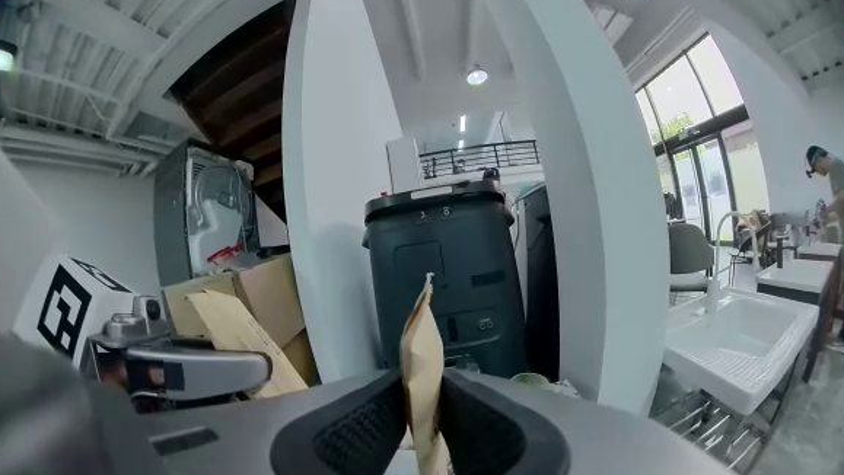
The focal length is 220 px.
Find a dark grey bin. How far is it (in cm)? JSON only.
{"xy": [442, 271], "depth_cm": 72.2}
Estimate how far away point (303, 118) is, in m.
0.67
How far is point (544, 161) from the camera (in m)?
0.57
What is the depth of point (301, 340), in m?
0.70
